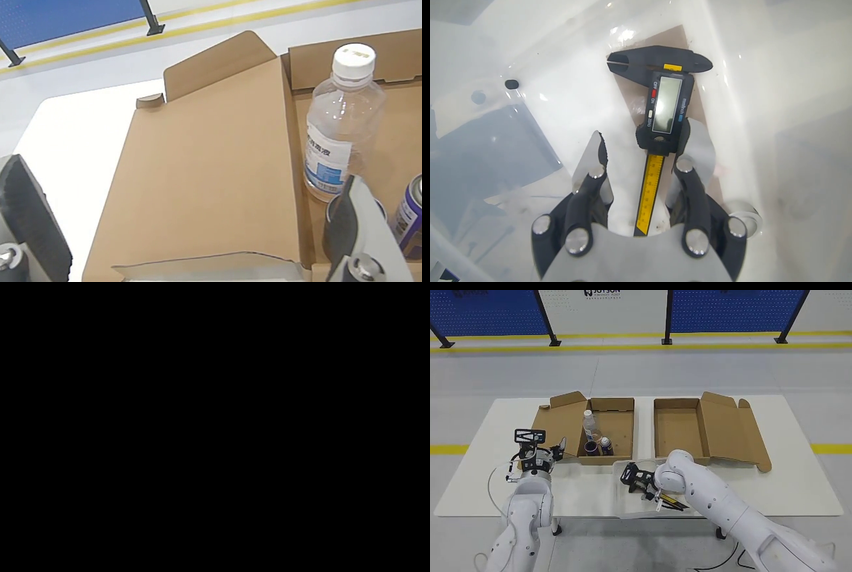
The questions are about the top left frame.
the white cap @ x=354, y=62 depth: 9.2in.
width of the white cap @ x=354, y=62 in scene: 1.2in.
